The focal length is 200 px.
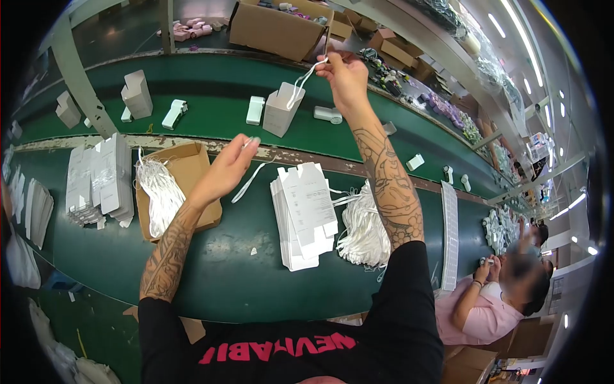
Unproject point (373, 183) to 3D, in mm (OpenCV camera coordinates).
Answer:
(124, -23, 323)

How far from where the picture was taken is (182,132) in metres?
0.459

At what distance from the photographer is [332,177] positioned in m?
0.544

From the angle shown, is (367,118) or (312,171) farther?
(312,171)

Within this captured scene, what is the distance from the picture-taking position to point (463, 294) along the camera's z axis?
0.669m

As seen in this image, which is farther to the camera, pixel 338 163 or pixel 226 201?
pixel 338 163

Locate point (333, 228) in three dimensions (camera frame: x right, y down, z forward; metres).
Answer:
(0.066, 0.066, 0.410)

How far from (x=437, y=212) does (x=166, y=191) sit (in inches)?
35.40

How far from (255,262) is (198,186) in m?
0.216

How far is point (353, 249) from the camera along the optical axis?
475 millimetres

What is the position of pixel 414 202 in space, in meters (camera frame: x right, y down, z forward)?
(0.184, 0.009, 0.286)

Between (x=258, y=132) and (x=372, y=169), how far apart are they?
13.47 inches

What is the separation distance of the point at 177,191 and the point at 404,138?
819 mm

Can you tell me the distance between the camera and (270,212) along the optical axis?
0.458 meters

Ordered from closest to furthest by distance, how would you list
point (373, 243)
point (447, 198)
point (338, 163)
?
point (373, 243)
point (338, 163)
point (447, 198)

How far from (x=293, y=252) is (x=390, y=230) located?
0.605ft

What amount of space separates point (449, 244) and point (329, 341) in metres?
0.674

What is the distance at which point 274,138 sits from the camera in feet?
1.775

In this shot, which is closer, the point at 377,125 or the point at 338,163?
the point at 377,125

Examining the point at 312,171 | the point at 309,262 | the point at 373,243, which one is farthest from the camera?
the point at 373,243

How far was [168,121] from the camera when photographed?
1.357 feet

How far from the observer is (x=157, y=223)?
350mm

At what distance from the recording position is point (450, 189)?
730 mm
